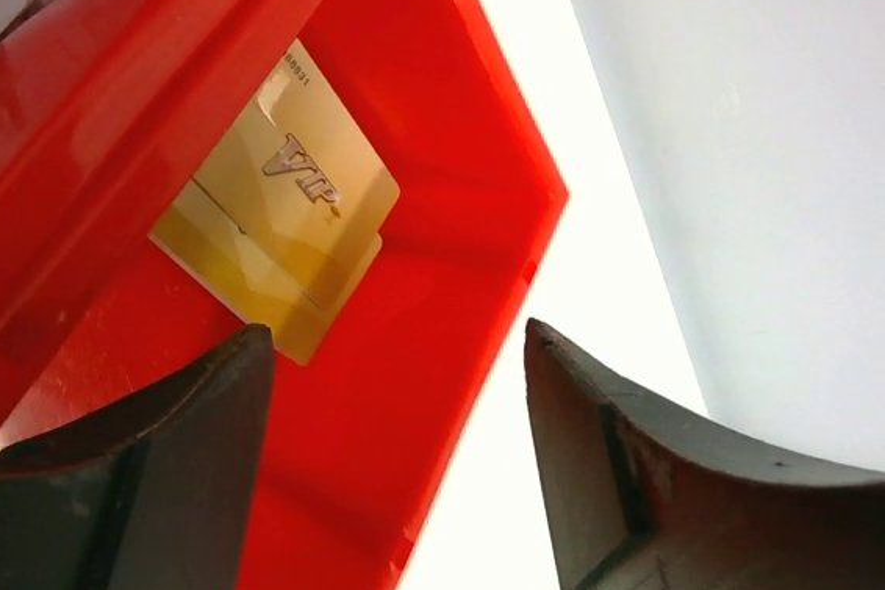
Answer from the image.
Q: For a grab at the centre of this view, which way should the robot correct to get the gold card marked VIP, right or left?
A: Left
Q: To tow the gold card marked VIP closer to the centre of the photo, which side of it should the rope be tied to, left or right?
A: Right
